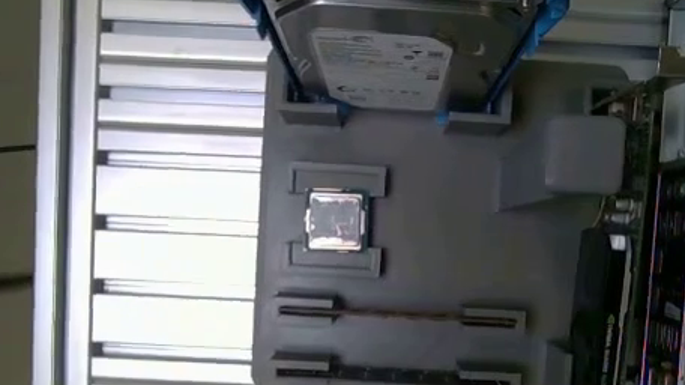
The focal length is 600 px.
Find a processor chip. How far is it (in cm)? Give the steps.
Pixel: (335, 215)
Endpoints: (305, 221), (365, 221)
Apparent span = 365 − 305 = 60 px
True span ≈ 3.4 cm
Distance from the camera = focal length × true span ÷ apparent span = 600 × 3.4 ÷ 60 = 34.0 cm
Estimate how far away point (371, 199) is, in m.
0.350
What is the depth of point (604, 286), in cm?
28.8
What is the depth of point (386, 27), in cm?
22.5
